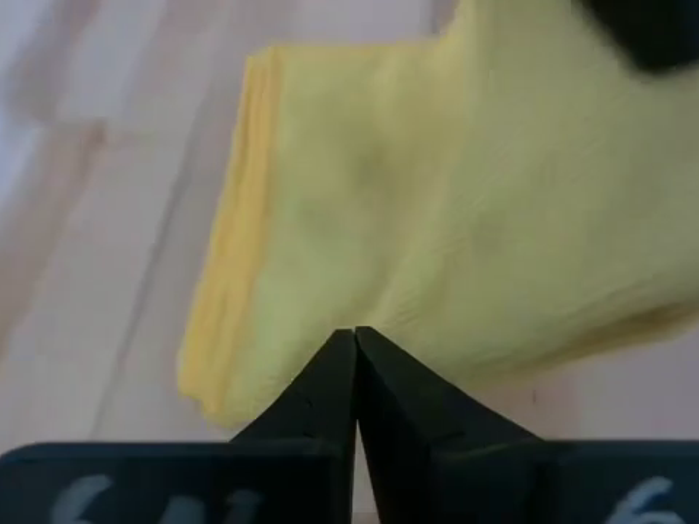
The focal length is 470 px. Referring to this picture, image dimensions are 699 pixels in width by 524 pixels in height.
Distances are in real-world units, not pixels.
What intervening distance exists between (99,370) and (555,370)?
5.36 inches

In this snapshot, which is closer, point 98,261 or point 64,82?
point 98,261

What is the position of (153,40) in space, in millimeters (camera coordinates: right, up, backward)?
(-101, 114, -235)

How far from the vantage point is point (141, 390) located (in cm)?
14.0

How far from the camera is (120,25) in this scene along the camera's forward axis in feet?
0.807

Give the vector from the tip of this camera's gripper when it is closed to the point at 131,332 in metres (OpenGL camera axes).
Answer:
(-0.072, -0.003, -0.040)

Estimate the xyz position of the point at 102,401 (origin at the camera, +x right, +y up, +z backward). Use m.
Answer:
(-0.077, -0.043, -0.139)

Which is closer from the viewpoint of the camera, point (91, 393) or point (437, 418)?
point (437, 418)

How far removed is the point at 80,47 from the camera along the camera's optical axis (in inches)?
9.43

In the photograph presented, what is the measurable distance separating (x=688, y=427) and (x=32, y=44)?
0.331 meters

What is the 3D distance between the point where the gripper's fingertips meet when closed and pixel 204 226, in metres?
0.086

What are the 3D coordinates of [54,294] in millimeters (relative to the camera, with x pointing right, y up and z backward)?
(-106, -12, -160)

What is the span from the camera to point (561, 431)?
0.410 ft

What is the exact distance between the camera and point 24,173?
7.65 inches

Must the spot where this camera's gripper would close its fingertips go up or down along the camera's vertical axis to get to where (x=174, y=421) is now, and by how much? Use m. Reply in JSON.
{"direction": "down", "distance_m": 0.027}

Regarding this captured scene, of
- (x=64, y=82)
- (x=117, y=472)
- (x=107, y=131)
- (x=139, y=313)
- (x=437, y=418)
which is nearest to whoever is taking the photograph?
(x=117, y=472)

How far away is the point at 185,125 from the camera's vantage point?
0.649 ft

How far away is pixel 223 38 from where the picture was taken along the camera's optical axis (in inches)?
8.97

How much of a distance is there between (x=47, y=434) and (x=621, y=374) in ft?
0.544

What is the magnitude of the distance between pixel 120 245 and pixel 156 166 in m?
0.038

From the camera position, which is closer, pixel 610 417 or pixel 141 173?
pixel 610 417

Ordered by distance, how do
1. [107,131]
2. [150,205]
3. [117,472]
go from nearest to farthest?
[117,472], [150,205], [107,131]

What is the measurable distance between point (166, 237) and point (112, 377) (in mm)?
53

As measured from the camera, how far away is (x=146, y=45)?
0.762ft

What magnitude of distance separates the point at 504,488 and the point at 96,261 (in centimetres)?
16.5

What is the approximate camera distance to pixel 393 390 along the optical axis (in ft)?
0.243

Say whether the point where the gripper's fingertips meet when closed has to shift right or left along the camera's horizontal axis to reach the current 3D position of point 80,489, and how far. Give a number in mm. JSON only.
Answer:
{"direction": "left", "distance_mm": 21}
